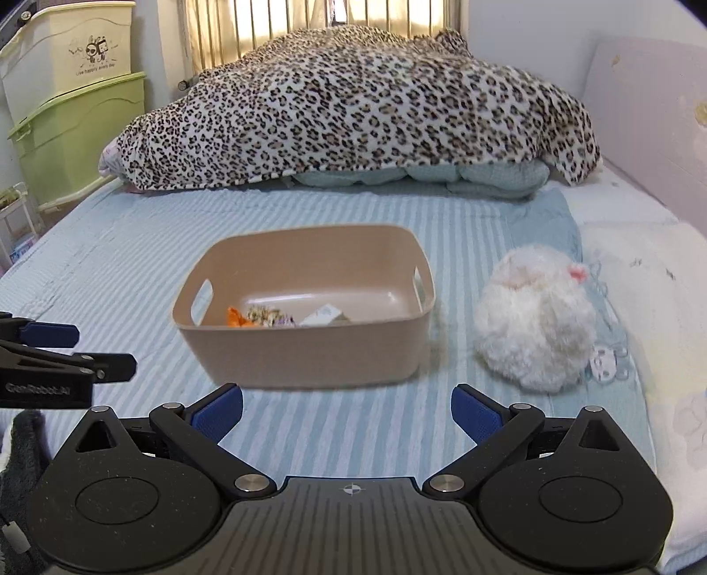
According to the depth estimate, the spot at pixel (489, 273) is 53.7 cm from the camera.
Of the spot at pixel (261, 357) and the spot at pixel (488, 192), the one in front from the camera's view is the spot at pixel (261, 357).
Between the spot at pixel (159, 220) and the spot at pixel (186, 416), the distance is 85.6 cm.
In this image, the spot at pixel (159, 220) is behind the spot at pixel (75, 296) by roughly 21.9 cm.
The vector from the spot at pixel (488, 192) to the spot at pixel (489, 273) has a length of 35.1 cm.
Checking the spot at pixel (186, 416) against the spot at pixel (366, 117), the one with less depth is the spot at pixel (186, 416).
